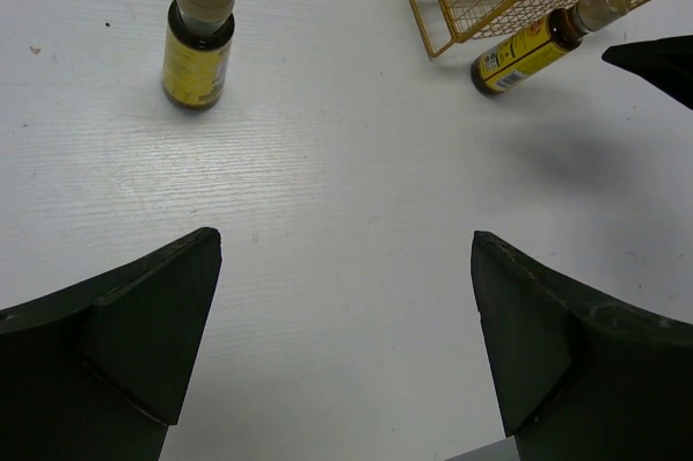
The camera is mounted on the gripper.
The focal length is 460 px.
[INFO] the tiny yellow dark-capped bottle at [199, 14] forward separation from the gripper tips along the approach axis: 12.7 centimetres
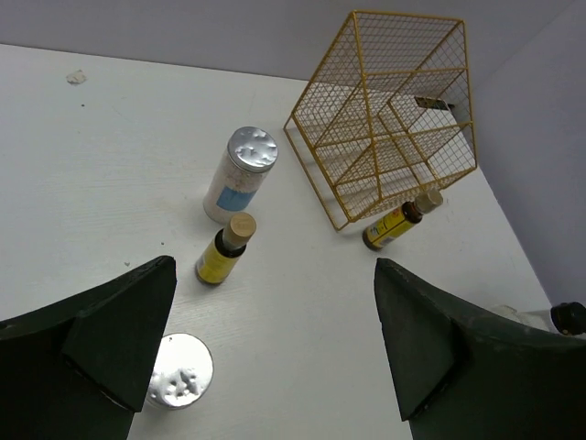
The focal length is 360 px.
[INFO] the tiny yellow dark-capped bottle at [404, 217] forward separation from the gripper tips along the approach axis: 25.9 centimetres
